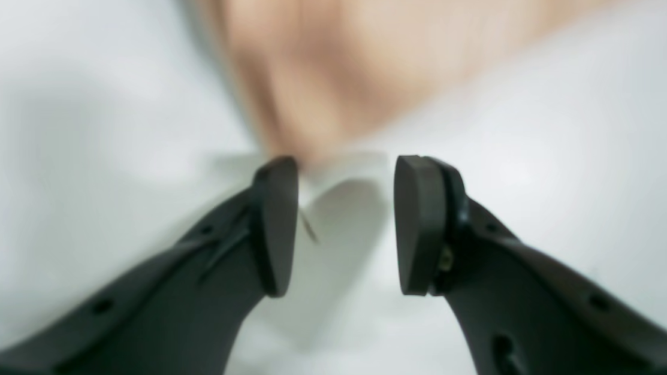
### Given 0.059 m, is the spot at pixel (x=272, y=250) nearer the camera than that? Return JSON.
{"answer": false}

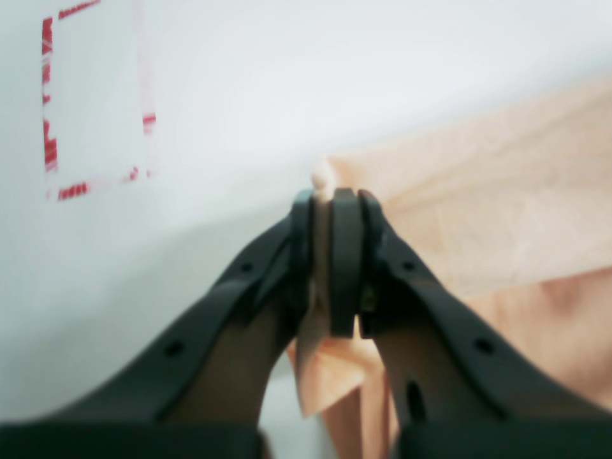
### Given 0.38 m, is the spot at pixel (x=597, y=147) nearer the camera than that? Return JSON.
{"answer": true}

